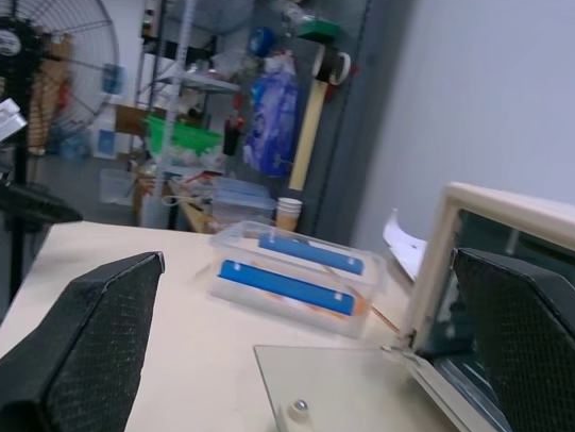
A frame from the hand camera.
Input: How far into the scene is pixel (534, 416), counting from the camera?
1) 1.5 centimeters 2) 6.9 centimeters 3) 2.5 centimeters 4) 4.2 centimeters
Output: 2) 6.9 centimeters
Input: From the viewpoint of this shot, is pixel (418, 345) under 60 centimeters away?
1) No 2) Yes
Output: 2) Yes
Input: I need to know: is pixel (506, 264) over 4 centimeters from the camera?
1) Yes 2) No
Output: 1) Yes
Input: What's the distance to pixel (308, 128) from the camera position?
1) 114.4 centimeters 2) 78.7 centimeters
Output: 1) 114.4 centimeters
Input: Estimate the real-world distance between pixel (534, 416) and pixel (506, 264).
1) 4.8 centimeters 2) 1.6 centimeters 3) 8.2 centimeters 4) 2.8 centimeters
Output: 4) 2.8 centimeters
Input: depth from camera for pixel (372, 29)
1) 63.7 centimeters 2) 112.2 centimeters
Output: 2) 112.2 centimeters
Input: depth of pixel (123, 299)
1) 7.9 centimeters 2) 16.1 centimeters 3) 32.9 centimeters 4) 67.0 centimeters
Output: 1) 7.9 centimeters
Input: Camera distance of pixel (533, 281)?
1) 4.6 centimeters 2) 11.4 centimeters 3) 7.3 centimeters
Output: 3) 7.3 centimeters
